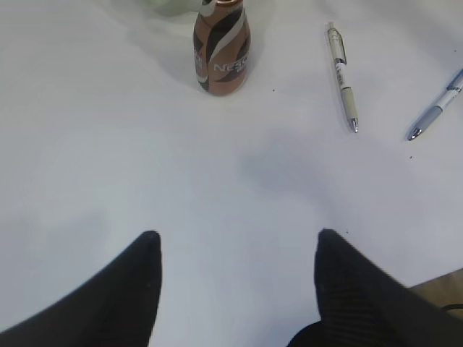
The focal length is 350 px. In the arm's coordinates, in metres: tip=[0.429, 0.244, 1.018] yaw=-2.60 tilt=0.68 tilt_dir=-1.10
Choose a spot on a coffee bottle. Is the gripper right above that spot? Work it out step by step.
Coffee bottle: at (221, 48)
Where the gripper would land: (219, 268)
Error right in the picture ≈ -0.004 m
Error up in the picture ≈ 0.187 m
Picture right, in the arm's axes = (cos(yaw), sin(yaw)) = (cos(-2.60), sin(-2.60)) = (-0.857, -0.516)
Picture up, in the arm's axes = (-sin(yaw), cos(yaw)) = (0.516, -0.857)
Move = error right · picture right + error up · picture up = -0.004 · (-0.857, -0.516) + 0.187 · (0.516, -0.857) = (0.100, -0.158) m
Goal = tip + move = (0.429, 0.244) + (0.100, -0.158) = (0.529, 0.086) m
Length of the move = √(0.100² + (-0.158)²) = 0.187 m
Lined up (within 0.02 m)? 0.187 ≥ 0.02, so no
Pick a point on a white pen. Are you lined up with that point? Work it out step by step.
White pen: at (341, 75)
Where the gripper would land: (219, 268)
Error right in the picture ≈ 0.139 m
Error up in the picture ≈ 0.220 m
Picture right, in the arm's axes = (cos(yaw), sin(yaw)) = (cos(-2.60), sin(-2.60)) = (-0.857, -0.516)
Picture up, in the arm's axes = (-sin(yaw), cos(yaw)) = (0.516, -0.857)
Move = error right · picture right + error up · picture up = 0.139 · (-0.857, -0.516) + 0.220 · (0.516, -0.857) = (-0.006, -0.260) m
Goal = tip + move = (0.429, 0.244) + (-0.006, -0.260) = (0.423, -0.016) m
Length of the move = √((-0.006)² + (-0.260)²) = 0.260 m
Lined up (within 0.02 m)? 0.260 ≥ 0.02, so no
